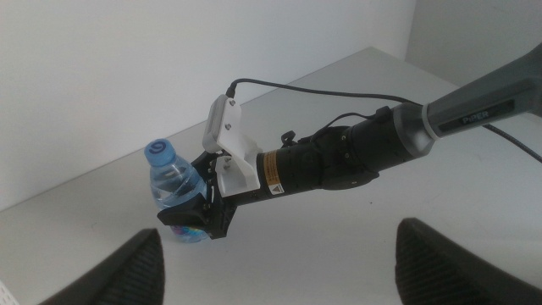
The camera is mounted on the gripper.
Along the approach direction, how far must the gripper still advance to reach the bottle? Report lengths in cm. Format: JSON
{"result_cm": 31.4}
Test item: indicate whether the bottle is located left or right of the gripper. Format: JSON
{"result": "left"}
